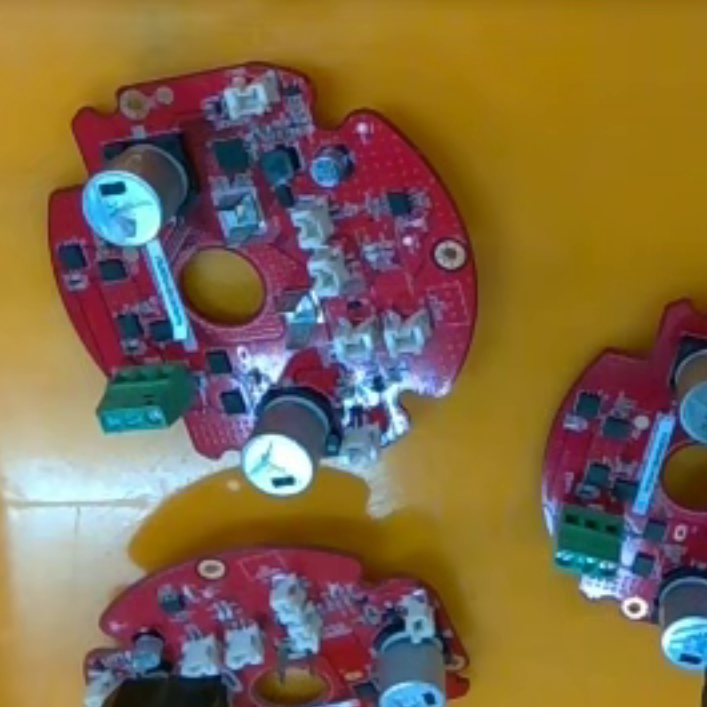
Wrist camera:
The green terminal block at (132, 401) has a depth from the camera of 9 inches.
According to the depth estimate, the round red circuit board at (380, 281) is 9 inches from the camera.
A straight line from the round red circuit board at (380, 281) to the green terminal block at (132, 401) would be 2 inches long.
